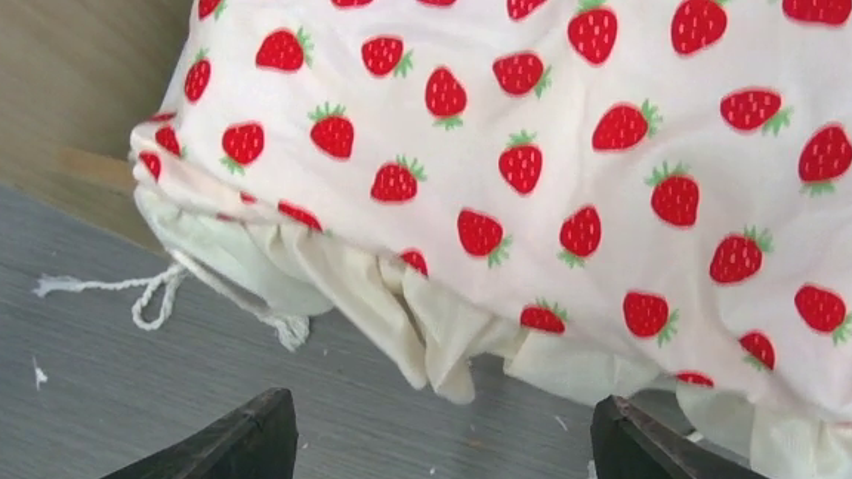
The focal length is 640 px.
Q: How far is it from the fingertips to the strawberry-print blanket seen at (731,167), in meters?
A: 0.119 meters
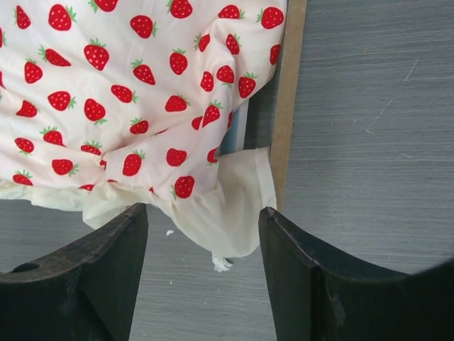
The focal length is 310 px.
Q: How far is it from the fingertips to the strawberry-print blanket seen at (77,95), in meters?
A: 0.144 meters
